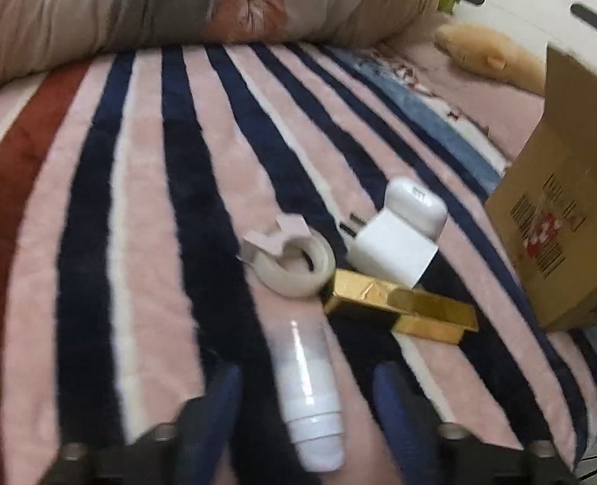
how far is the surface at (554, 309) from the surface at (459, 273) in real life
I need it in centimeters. 8.3 cm.
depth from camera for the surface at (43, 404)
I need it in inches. 3.7 in.
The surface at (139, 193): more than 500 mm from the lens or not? No.
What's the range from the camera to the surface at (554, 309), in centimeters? 17.8 cm.
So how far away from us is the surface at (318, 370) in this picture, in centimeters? 12.2 cm.
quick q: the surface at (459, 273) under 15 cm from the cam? No.
